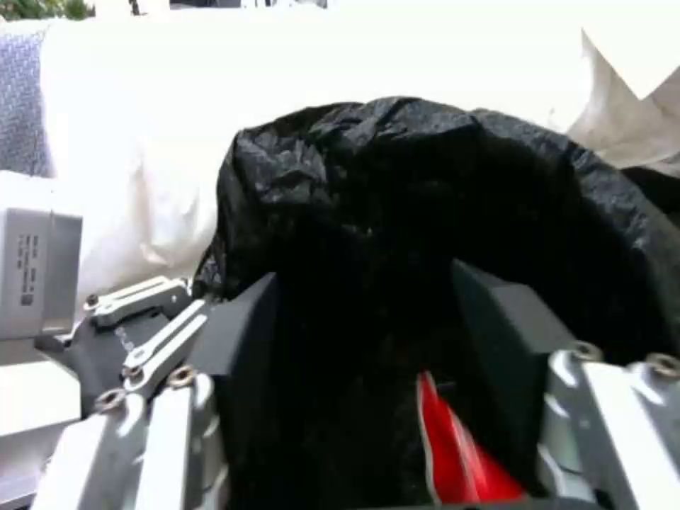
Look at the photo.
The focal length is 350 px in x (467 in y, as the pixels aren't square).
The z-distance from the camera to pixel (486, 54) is 20.8 in.
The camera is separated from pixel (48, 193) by 5.6 in.
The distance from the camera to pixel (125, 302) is 7.5 in.
